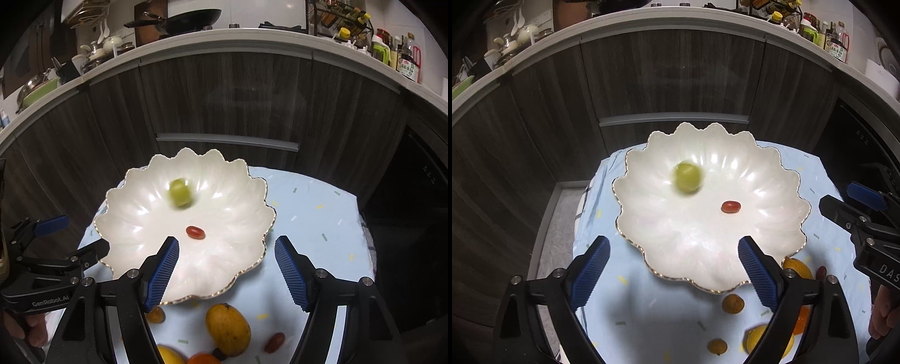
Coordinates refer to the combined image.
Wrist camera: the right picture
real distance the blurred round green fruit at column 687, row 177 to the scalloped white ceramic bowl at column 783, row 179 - 16 centimetres
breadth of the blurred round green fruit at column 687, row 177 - 4 centimetres
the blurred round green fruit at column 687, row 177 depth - 25 centimetres
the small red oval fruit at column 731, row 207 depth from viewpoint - 25 centimetres
